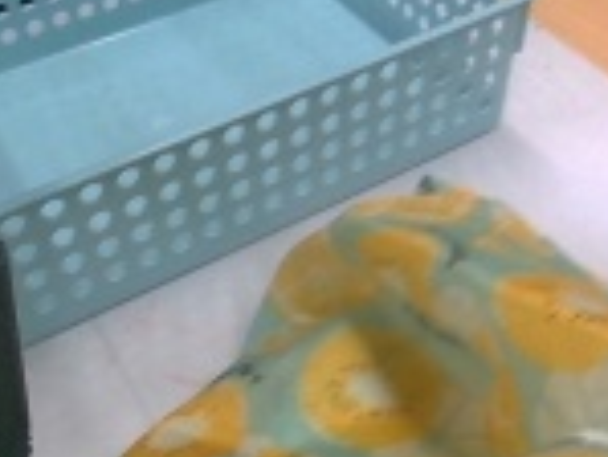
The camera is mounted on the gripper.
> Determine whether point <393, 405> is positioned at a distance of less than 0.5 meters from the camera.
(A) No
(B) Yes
(B) Yes
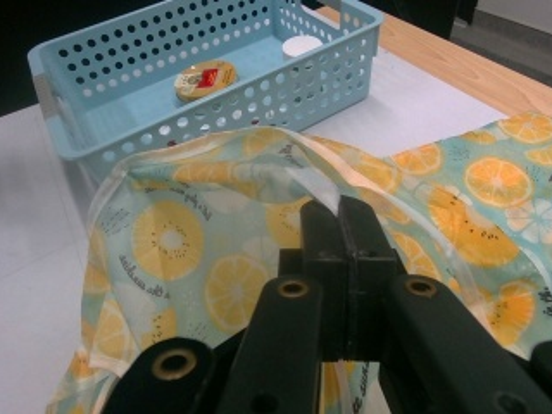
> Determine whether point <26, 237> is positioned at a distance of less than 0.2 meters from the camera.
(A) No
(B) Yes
(A) No
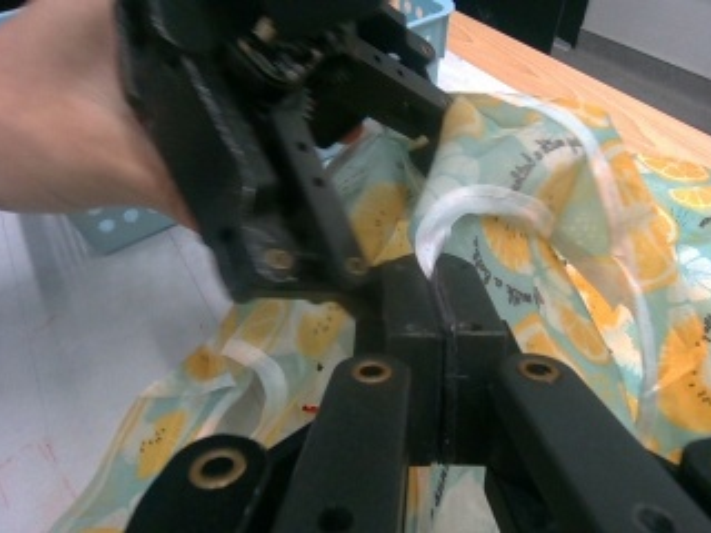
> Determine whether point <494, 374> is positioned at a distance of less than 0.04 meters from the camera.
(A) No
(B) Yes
(A) No
